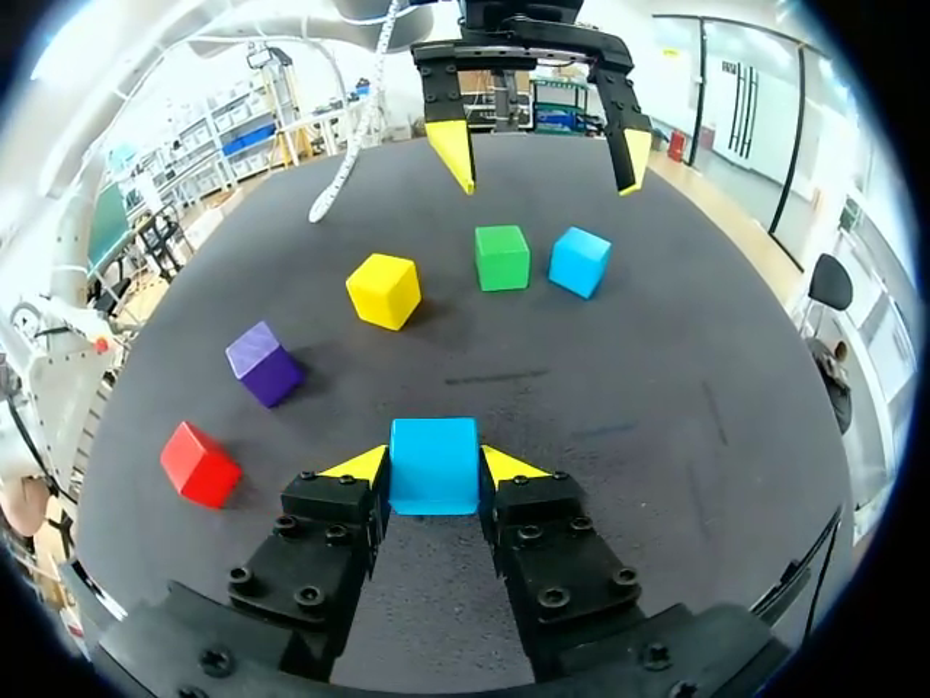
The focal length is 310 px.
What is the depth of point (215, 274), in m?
0.256
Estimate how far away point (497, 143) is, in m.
0.413
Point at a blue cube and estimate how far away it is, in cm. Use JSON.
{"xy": [433, 458], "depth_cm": 9.5}
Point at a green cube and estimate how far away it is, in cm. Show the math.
Position in the image: (502, 258)
Edges: (475, 258), (531, 258)
Size in the image = 531 − 475 = 56 px
Physical size ≈ 3.4 cm
Depth = focal length × physical size / size in the image = 310 × 3.4 / 56 = 18.8 cm
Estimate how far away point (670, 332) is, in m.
0.157
